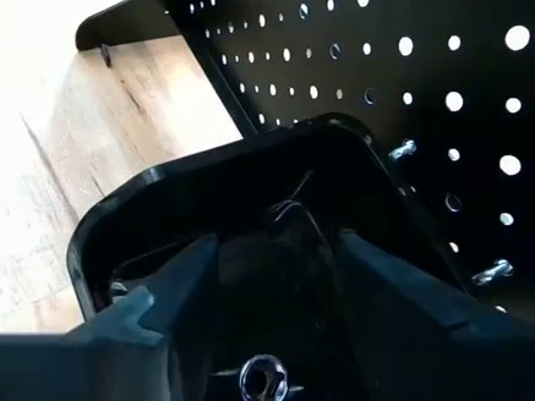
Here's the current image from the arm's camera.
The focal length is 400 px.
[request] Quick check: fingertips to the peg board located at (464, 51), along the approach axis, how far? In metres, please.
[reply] About 0.028 metres.
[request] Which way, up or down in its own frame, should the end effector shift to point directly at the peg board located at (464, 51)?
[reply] It's up.
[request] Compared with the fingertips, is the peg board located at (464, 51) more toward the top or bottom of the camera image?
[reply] The peg board located at (464, 51) is nearer the top of the camera image than the fingertips.
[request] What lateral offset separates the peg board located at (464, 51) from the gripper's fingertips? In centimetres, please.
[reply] Around 5.5 centimetres to the right.
